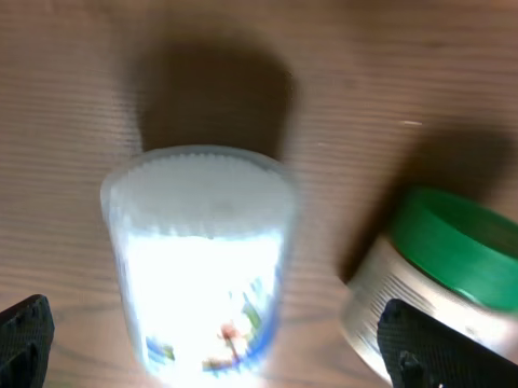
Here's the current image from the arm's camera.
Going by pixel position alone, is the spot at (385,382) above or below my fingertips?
below
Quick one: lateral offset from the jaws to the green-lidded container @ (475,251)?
right: 10.0 centimeters
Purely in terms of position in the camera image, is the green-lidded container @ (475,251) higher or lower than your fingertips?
higher
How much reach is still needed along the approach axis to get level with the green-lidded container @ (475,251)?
4.0 centimeters
